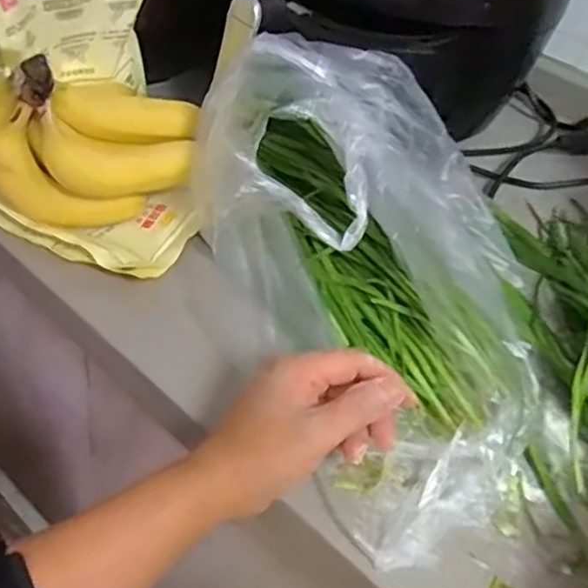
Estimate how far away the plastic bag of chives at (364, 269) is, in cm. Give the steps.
Edges: (262, 34), (483, 524)
Real size ≈ 37.9 cm
Size in the image = √((483 − 262)² + (524 − 34)²) = 538 px
Focal length ≈ 670 px
Distance = focal length × real size ÷ size in the image = 670 × 37.9 ÷ 538 = 47.2 cm
